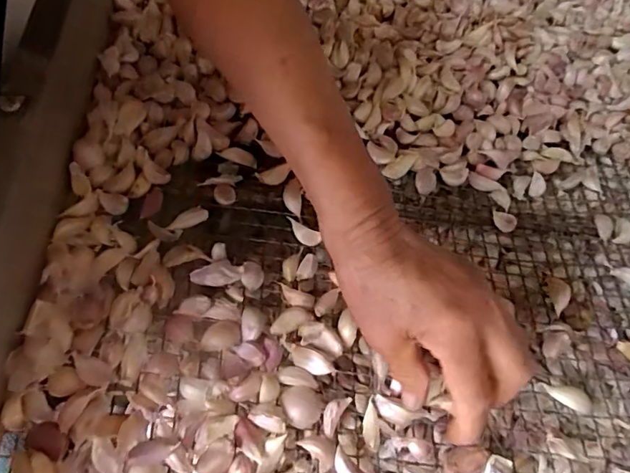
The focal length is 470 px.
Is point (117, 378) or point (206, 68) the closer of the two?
point (117, 378)

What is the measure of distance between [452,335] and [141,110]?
293 millimetres

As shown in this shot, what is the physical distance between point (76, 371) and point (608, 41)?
1.860ft

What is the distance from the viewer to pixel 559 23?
0.49 meters

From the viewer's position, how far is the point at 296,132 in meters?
0.27

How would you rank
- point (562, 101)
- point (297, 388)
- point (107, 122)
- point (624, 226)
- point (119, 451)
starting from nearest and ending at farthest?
1. point (119, 451)
2. point (297, 388)
3. point (107, 122)
4. point (624, 226)
5. point (562, 101)

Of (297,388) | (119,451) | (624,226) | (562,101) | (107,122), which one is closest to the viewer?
(119,451)

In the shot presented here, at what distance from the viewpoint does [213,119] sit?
15.90 inches

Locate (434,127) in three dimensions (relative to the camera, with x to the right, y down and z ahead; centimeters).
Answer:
(11.0, -10.0, 43.7)

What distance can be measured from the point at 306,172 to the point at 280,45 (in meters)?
0.07

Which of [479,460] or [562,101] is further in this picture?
[562,101]

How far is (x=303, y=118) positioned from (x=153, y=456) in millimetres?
215

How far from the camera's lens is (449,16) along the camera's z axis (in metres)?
0.47

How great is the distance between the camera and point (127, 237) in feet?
1.14

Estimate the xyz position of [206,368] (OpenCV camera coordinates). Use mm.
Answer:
(-72, 87, 312)

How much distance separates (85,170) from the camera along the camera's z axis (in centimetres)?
35.7

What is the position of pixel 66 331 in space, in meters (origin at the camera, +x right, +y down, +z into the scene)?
(-0.162, 0.062, 0.304)

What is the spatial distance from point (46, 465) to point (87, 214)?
0.17 meters

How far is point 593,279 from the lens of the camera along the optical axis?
1.312ft

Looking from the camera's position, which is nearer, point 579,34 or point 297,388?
point 297,388

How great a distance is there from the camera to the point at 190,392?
11.86 inches

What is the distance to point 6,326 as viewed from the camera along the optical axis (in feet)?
0.96

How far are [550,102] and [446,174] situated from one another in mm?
144
